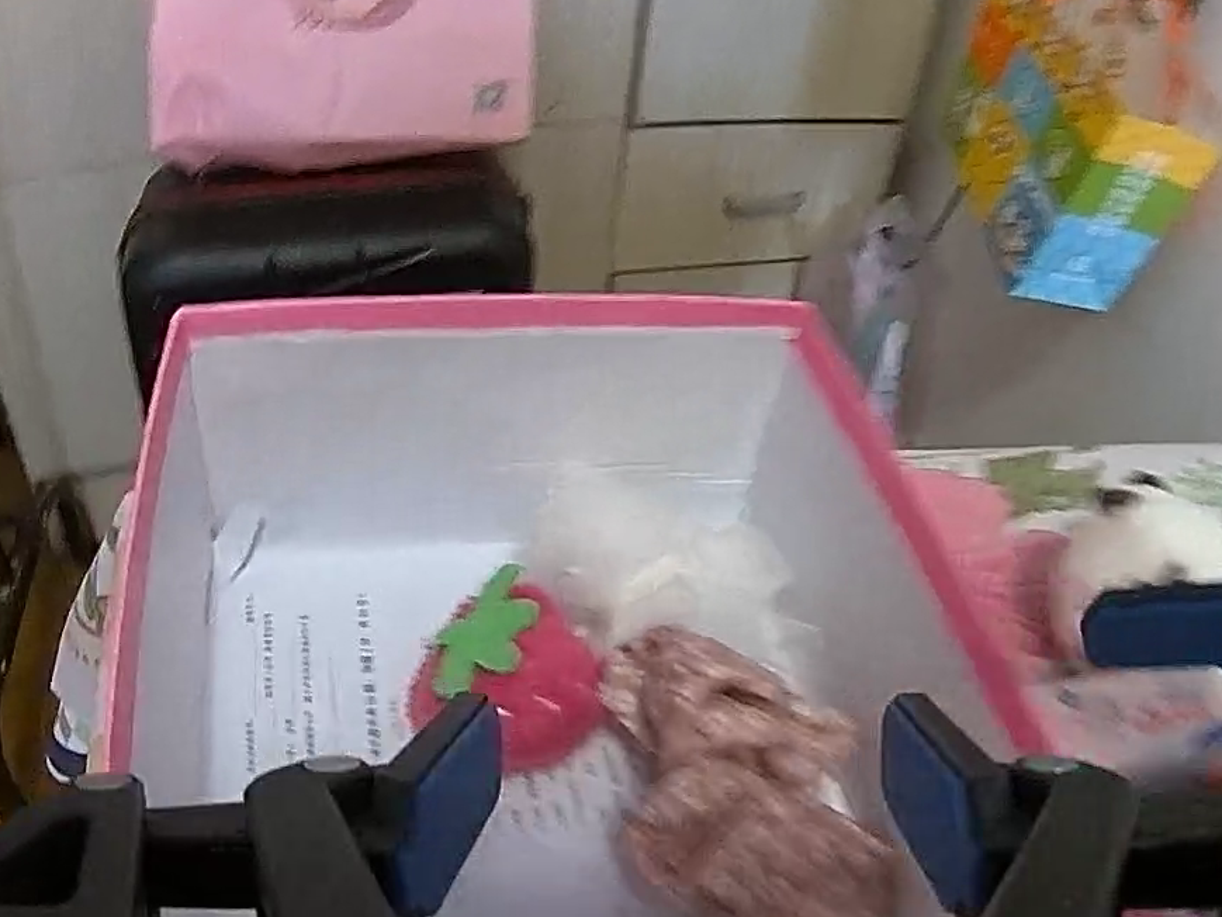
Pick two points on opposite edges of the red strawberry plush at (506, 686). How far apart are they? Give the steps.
Real size: about 5.4 cm
Opposite edges: (446, 626), (571, 752)
Size in pixels = sqrt((571 - 446)^2 + (752 - 626)^2) = 177 px
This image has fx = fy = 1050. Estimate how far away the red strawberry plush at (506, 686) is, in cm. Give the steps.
Distance from the camera = focal length * real size / size in pixels = 1050 * 5.4 / 177 = 32.0 cm
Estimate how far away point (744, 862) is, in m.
0.257
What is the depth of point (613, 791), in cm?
31.5
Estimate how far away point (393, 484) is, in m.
0.348
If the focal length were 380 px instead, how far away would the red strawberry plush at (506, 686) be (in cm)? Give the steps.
Distance from the camera = focal length * real size / size in pixels = 380 * 5.4 / 177 = 11.6 cm
